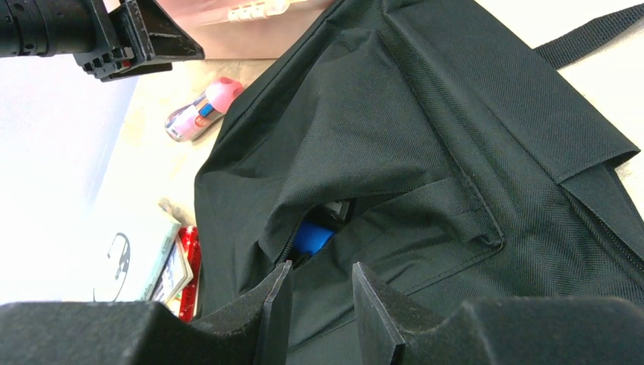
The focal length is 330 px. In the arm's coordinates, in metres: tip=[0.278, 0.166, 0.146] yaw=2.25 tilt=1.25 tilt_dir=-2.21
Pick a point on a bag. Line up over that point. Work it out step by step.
Bag: at (410, 117)
Going straight down, the gripper lands at: (418, 291)
Offset right in the image ~ 0.033 m (measured in the arm's xy plane; from this camera angle, the point appears left of the landing spot)
Offset up in the image ~ 0.094 m
Image right, in the arm's axes = (cos(yaw), sin(yaw)) = (cos(2.25), sin(2.25)) = (-0.628, 0.778)
Image up, in the arm's axes = (-sin(yaw), cos(yaw)) = (-0.778, -0.628)
Move = offset right * image right + offset up * image up = 0.033 * (-0.628, 0.778) + 0.094 * (-0.778, -0.628) = (-0.094, -0.033) m
New position = tip + move = (0.278, 0.166) + (-0.094, -0.033) = (0.184, 0.133) m
Distance to move = sqrt((-0.094)**2 + (-0.033)**2) = 0.100 m
Lined up before the move (within 0.02 m)? 0.100 >= 0.02, so no
